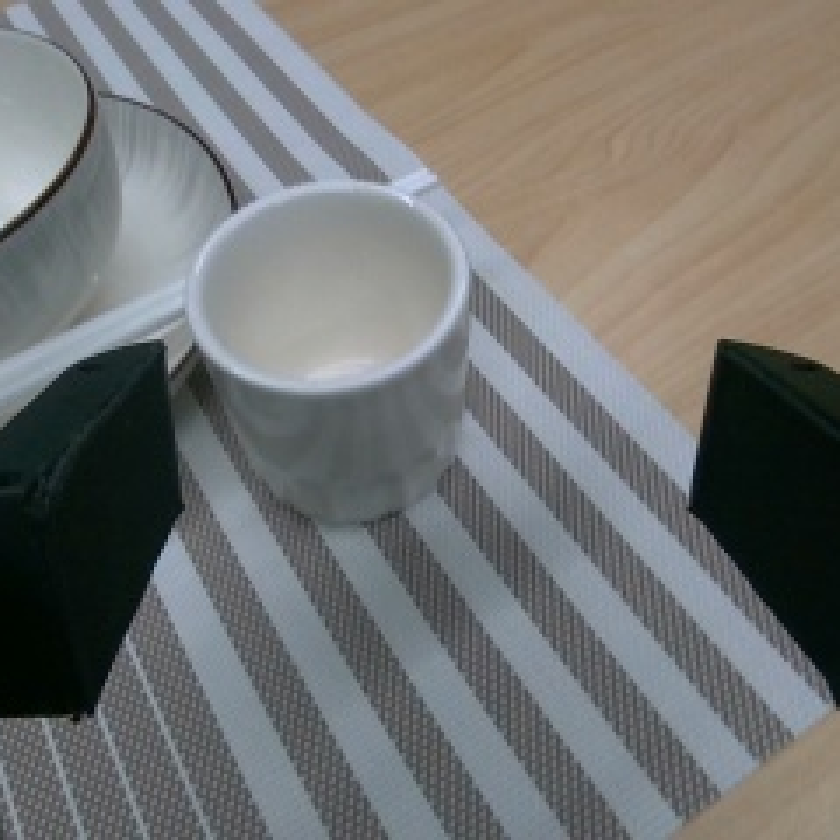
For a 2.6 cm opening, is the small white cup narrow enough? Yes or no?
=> No
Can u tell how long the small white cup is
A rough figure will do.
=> 9 cm
